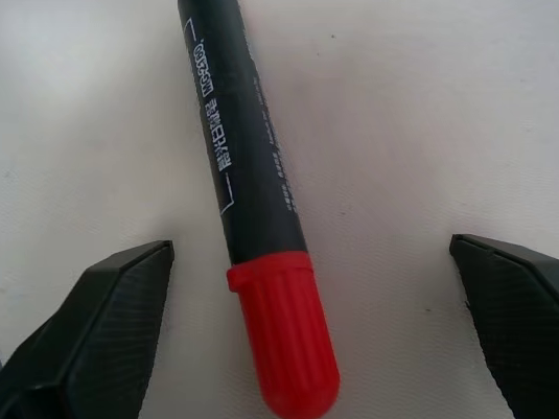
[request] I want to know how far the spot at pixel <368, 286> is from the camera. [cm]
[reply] approximately 9.9 centimetres
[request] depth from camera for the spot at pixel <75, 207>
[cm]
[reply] approximately 11.2 centimetres
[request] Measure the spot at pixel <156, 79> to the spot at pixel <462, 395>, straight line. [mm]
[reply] approximately 116 millimetres
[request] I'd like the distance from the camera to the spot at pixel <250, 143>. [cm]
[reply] approximately 10.0 centimetres
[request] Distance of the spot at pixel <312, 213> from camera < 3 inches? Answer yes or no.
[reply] no
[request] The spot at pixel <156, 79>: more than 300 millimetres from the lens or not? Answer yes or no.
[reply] no
